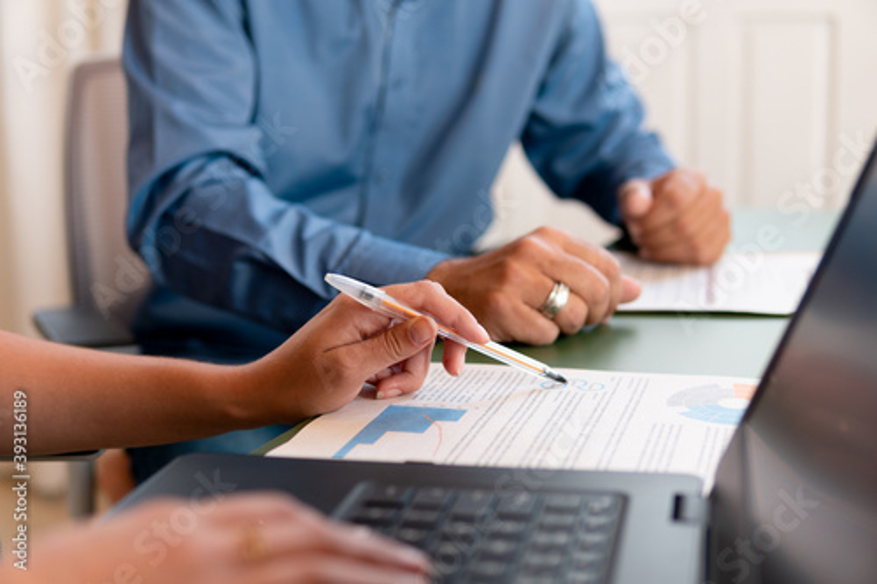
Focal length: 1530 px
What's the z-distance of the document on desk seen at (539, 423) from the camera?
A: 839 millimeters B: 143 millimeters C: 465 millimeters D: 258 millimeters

A

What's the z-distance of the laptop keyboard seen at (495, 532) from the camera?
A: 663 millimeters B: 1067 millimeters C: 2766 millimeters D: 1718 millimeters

A

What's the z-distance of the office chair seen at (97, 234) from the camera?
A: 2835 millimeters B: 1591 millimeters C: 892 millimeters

B

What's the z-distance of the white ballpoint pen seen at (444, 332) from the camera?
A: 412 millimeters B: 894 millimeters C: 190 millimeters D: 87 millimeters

B

